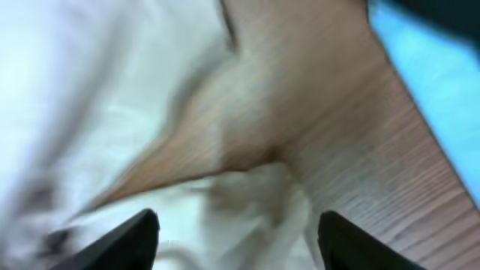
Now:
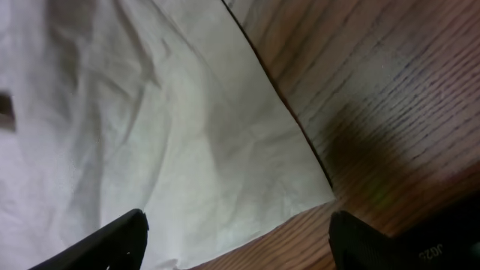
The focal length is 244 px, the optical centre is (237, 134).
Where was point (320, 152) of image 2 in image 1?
out of view
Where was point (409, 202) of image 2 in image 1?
out of view
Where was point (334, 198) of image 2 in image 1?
out of view
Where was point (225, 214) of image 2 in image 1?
out of view
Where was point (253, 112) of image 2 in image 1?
out of view
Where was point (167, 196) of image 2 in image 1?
out of view
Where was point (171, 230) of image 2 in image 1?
out of view
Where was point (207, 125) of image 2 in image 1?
out of view
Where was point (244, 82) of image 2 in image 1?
out of view
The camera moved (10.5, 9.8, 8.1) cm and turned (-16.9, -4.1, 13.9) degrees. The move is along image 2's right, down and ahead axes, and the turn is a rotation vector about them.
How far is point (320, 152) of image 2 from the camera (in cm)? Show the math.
Same point in image 1: out of view, so can't triangulate
Depth ≈ 15.7 cm
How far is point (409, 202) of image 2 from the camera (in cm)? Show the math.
Same point in image 1: out of view, so can't triangulate
Depth ≈ 16.6 cm
